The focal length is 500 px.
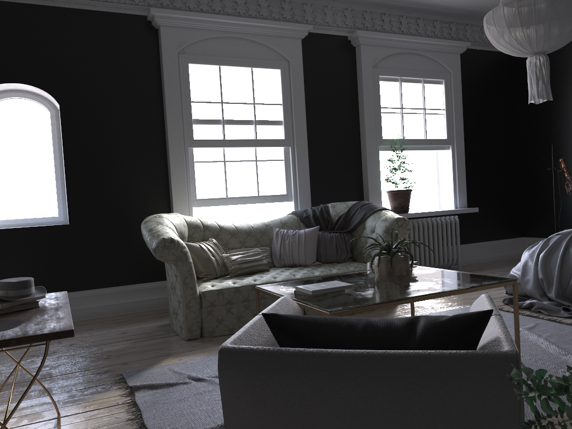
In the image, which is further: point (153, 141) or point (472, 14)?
point (472, 14)

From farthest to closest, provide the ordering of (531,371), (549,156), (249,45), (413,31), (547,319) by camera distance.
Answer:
(549,156), (413,31), (249,45), (547,319), (531,371)

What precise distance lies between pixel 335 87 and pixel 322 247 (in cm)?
252

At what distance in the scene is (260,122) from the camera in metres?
6.35

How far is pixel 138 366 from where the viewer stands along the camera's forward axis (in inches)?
148

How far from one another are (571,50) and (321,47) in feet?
12.9

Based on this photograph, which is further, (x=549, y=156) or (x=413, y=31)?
(x=549, y=156)

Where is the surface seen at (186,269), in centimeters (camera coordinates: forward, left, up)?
(437, 88, -40)

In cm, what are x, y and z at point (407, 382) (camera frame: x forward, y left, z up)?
(112, -28, -36)

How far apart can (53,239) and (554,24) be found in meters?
5.14

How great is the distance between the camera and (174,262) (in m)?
4.33

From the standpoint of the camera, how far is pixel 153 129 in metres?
5.87

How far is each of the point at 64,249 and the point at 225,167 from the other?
2091mm

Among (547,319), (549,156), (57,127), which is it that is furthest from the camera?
(549,156)

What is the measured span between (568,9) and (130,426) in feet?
13.4

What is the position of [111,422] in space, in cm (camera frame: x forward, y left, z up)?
(278, 98, -111)

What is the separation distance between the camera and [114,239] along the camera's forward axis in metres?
5.69

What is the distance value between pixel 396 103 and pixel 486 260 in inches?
118

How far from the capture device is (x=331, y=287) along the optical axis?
3.11 meters

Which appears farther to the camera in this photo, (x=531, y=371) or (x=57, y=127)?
(x=57, y=127)

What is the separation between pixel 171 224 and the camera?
4.91 m

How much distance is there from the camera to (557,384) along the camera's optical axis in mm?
856

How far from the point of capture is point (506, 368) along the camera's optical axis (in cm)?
108
